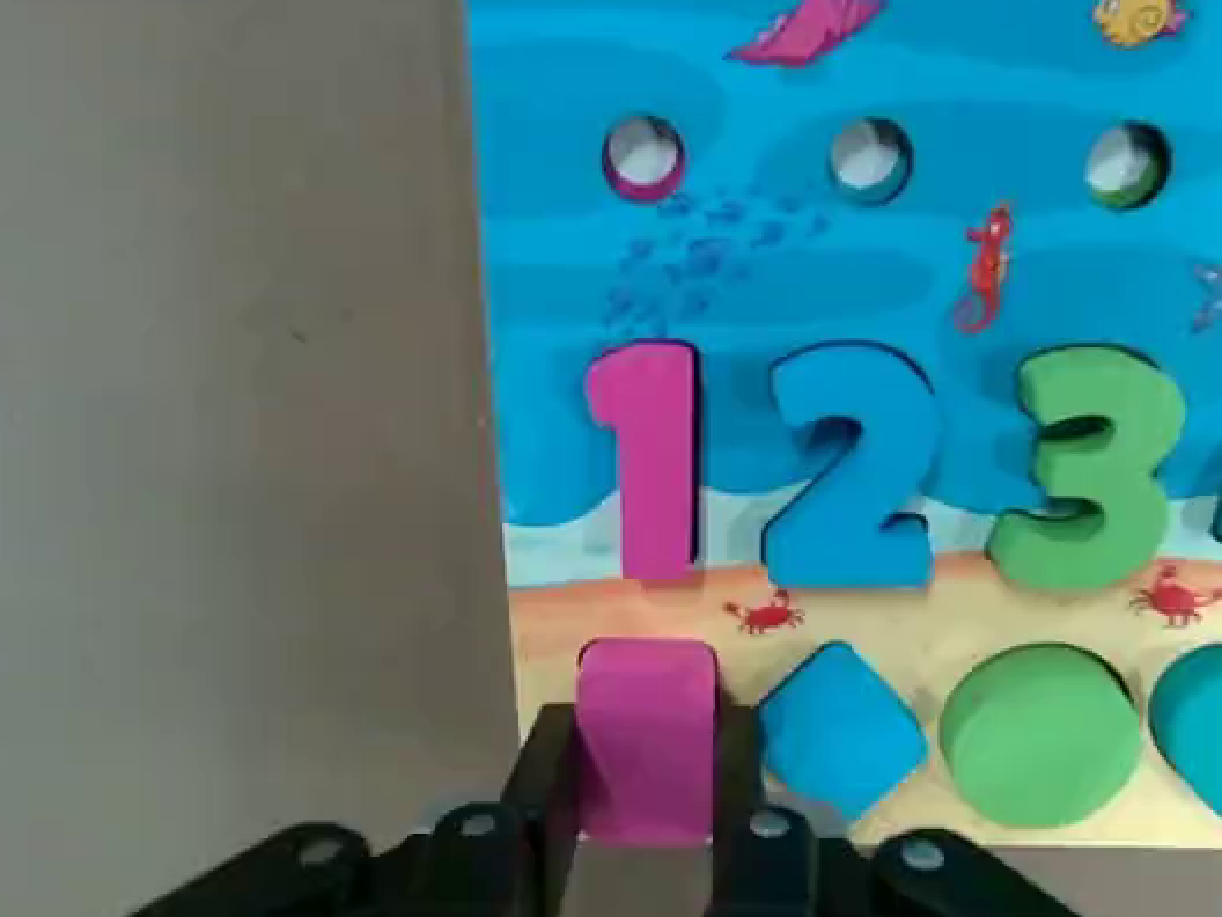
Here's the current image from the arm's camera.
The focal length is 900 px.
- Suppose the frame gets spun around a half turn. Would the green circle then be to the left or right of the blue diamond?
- Left
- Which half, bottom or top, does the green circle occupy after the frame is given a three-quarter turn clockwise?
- Top
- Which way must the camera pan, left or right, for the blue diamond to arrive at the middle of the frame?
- Right
